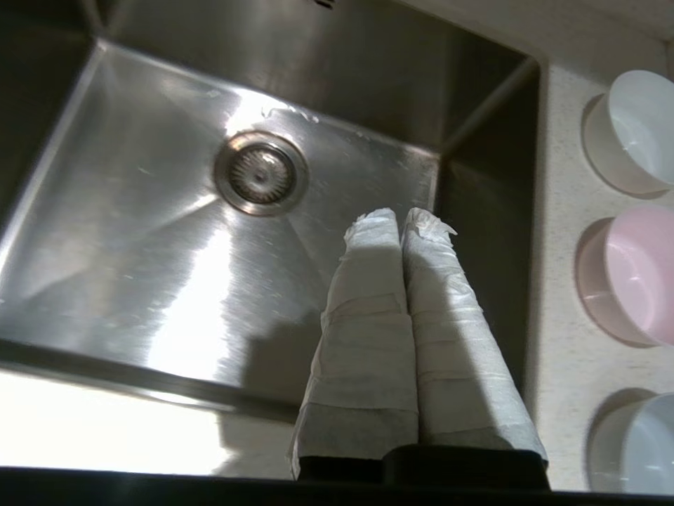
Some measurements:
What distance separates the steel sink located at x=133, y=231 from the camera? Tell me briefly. The steel sink located at x=133, y=231 sits about 0.528 m away.
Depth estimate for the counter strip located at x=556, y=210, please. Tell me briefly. Maybe 0.403 m.
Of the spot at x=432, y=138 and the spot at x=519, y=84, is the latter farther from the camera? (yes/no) No.
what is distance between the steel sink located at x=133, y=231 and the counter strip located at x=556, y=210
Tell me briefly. ~0.453 m
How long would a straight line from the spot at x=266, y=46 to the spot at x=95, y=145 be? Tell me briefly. That's roughly 0.236 m.
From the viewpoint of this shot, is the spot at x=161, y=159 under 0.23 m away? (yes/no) No.
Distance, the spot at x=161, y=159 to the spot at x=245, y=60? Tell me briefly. Looks like 0.161 m.
